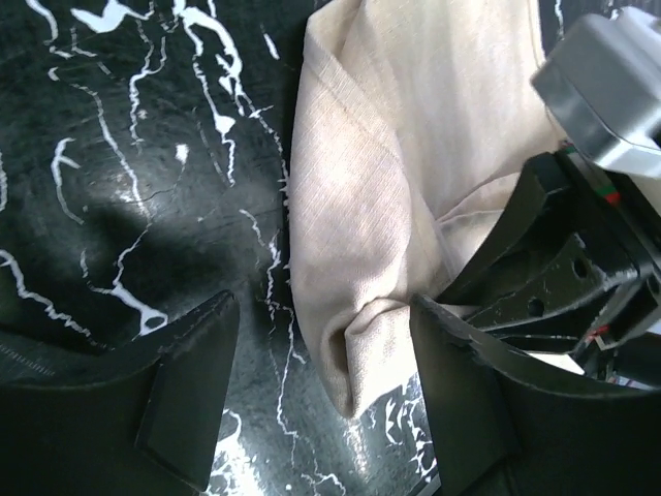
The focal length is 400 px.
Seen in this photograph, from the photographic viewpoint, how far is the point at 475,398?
3.38 inches

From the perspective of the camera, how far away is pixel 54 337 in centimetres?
13.5

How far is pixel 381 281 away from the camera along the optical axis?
18.3 cm

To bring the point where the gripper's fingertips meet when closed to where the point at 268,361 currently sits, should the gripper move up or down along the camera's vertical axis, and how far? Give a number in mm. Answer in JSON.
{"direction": "down", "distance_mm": 33}

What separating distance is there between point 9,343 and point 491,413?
0.453 feet

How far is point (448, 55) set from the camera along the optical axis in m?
0.23

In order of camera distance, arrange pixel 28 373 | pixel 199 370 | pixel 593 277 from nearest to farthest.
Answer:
pixel 199 370 < pixel 28 373 < pixel 593 277

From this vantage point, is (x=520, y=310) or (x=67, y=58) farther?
(x=520, y=310)

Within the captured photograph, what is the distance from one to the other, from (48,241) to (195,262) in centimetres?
5.0

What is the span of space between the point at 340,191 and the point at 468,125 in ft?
0.41

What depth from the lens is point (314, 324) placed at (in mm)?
184

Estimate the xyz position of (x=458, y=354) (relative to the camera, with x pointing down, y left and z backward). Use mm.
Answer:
(25, -30, -97)

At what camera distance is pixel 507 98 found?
0.28 meters

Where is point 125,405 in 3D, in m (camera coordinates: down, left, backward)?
(0.025, 0.034, -0.065)

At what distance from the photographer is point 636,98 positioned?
0.331 feet

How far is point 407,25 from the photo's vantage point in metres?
0.21

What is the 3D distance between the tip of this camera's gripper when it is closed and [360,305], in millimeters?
33

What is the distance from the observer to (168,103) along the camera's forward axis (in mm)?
146

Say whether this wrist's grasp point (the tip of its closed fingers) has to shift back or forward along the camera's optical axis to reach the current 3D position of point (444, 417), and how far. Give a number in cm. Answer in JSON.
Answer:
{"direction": "back", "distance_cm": 4.1}

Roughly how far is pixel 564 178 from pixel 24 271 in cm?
19.9

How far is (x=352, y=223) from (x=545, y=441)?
0.13m

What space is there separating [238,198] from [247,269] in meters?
0.03

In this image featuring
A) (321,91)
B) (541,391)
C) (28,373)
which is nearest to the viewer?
(541,391)

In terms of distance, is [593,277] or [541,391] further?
[593,277]

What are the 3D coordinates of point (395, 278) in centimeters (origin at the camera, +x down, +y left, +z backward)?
(1.3, -3.0, -19.2)

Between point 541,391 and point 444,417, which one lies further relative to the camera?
point 444,417

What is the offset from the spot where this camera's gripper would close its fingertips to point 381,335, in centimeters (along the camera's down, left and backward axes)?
(1.7, -2.4, -2.8)
